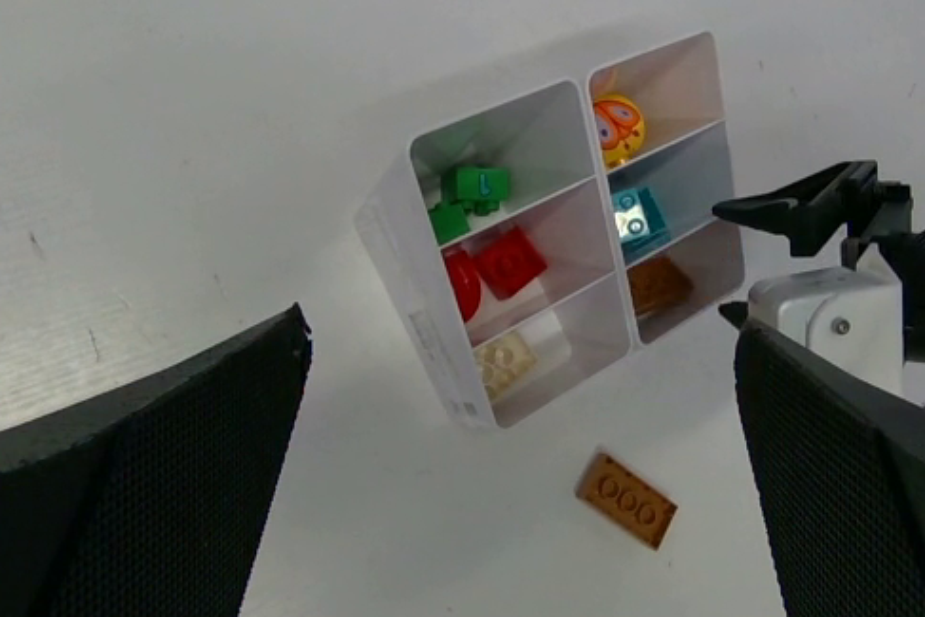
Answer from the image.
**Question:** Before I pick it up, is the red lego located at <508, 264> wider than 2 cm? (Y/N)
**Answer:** Y

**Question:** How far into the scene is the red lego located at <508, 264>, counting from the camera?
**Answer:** Approximately 45.0 cm

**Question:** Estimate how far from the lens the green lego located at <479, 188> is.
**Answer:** Approximately 43.4 cm

